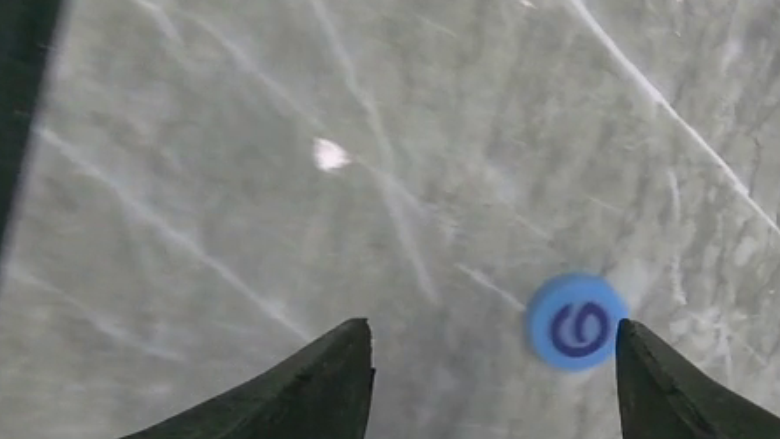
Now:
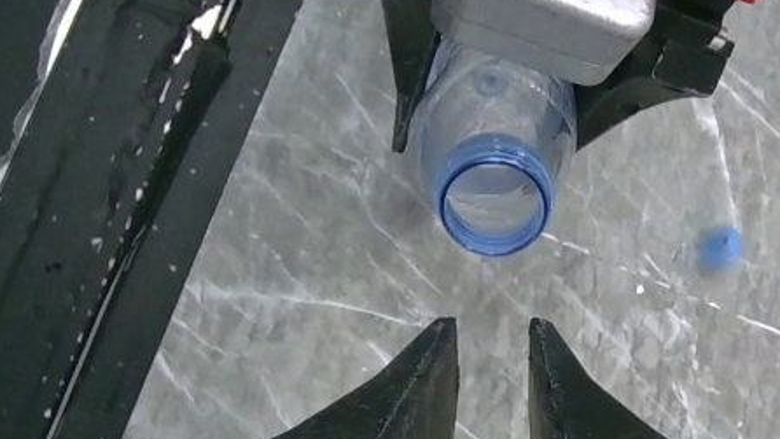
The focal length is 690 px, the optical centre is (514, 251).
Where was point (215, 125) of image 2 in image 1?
out of view
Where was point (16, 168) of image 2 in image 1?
out of view
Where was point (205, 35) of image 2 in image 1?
out of view
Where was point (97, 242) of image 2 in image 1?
out of view
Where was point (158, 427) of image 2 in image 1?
[113, 90]
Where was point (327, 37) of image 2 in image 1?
out of view
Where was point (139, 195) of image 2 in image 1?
out of view
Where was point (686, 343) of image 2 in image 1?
out of view
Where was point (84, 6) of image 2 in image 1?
out of view
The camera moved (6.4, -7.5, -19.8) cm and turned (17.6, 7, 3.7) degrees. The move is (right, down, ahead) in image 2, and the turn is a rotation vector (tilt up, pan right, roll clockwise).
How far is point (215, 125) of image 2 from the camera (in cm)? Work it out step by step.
Match in image 1: out of view, so can't triangulate
Depth by eye ≈ 37.9 cm
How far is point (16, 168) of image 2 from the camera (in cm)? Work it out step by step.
Match in image 1: out of view, so can't triangulate
Depth by eye ≈ 34.4 cm
